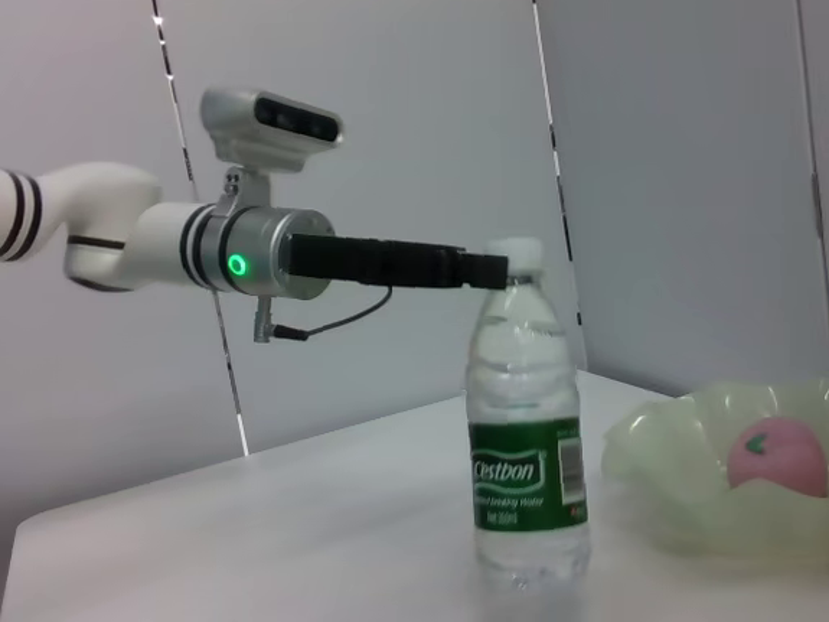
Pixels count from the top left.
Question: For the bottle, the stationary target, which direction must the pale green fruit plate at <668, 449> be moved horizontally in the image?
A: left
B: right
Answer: A: left

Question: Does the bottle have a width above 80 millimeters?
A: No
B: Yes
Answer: A: No

